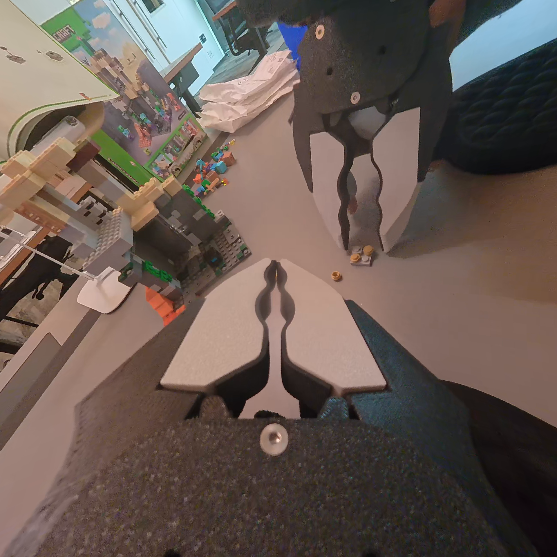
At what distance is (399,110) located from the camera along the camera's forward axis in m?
0.137

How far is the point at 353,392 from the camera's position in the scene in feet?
0.206

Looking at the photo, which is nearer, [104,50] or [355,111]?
[355,111]

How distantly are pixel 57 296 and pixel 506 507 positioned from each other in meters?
3.413

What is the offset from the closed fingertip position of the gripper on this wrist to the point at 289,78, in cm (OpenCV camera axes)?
(2.5, -40.5, 34.0)

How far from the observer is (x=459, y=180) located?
195 mm

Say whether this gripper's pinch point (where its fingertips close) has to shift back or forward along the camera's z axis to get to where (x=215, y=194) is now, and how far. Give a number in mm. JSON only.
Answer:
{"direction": "forward", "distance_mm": 251}

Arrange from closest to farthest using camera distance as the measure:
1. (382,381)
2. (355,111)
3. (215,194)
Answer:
(382,381) → (355,111) → (215,194)

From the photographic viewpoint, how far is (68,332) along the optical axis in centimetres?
37.9

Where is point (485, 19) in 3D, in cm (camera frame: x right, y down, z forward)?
(13.0, -16.2, 14.7)

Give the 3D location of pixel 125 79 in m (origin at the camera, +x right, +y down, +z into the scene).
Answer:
(-0.290, -0.376, 0.442)

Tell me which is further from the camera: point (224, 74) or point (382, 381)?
point (224, 74)

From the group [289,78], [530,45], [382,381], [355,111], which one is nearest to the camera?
[382,381]

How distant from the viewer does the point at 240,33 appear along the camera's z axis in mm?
2786

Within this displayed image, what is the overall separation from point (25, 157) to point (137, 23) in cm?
597.8

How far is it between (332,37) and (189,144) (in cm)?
50.6

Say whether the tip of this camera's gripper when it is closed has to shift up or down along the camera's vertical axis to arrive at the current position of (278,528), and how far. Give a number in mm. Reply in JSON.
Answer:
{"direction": "down", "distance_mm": 50}

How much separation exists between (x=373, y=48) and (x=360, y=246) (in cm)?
12.7

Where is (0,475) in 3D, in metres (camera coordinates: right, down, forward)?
(-0.323, 0.229, 0.271)

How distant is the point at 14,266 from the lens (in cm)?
113.2

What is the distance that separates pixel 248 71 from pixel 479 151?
15.617 ft

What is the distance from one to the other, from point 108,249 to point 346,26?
24.2 centimetres

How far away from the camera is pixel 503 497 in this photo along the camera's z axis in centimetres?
9.2

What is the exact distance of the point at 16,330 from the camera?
2374 millimetres

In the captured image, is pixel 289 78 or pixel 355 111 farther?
pixel 289 78

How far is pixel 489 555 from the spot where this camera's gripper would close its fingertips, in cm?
12.4

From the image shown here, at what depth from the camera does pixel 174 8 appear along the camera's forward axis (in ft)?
14.065
